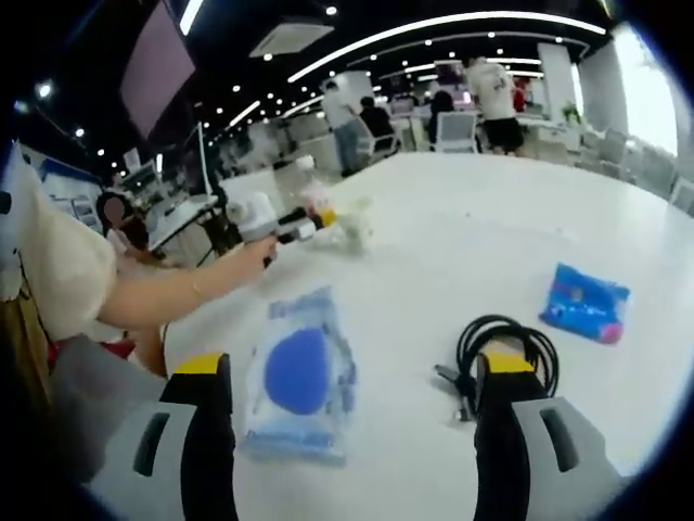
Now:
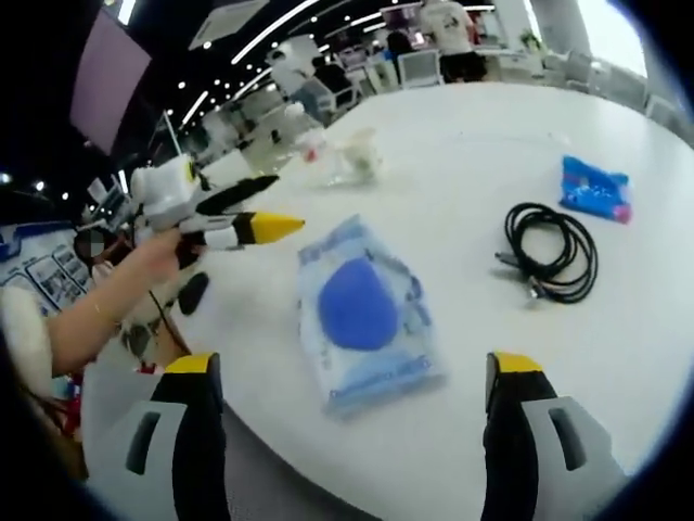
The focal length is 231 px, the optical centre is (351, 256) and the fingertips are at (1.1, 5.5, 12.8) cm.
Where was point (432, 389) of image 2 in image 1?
[327, 464]
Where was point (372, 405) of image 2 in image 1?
[276, 456]
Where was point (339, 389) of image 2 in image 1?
[256, 432]
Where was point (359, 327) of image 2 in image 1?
[292, 389]
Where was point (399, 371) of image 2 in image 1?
[306, 439]
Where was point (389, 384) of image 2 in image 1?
[293, 446]
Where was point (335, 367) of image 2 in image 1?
[260, 414]
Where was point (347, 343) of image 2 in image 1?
[277, 399]
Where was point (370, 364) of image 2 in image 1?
[286, 423]
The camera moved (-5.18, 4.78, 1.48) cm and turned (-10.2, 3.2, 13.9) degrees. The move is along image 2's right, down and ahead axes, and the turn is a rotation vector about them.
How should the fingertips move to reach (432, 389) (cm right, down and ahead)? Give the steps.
Same point in image 1: (327, 464)
Lens distortion: noticeable, but triangulation still works here
With the camera's turn undone = (327, 464) rotated by (10.2, -3.2, -13.9) degrees = (358, 401)
Shift in x = 358 - 432 = -74 px
Pixels from centre = 358 - 351 = 7 px
Depth = (focal length * move right - pixels from centre * move ahead) / shift = (231 * (-5.18) - 7 * 1.48) / (-74) = (-1196.58 - 10.36) / (-74) = -1206.94 / (-74) = 16.3 cm
Right of the camera ≈ 6.8 cm
Down from the camera ≈ 11.2 cm
From the fingertips = (right, down, depth) - fingertips = (6.8, 11.2, 16.3) - (1.1, 5.5, 12.8) = (5.7, 5.7, 3.5) cm
Would the fingertips close on that exact spot? no
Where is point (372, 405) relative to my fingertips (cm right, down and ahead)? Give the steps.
Same point in image 1: (276, 456)
Lens distortion: too large to triangulate
Depth ≈ 16.5 cm
Right of the camera ≈ 1.8 cm
Down from the camera ≈ 12.6 cm
From the fingertips = (right, down, depth) - fingertips = (1.8, 12.6, 16.5) - (1.1, 5.5, 12.8) = (0.7, 7.1, 3.7) cm
Would the fingertips close on that exact spot? no
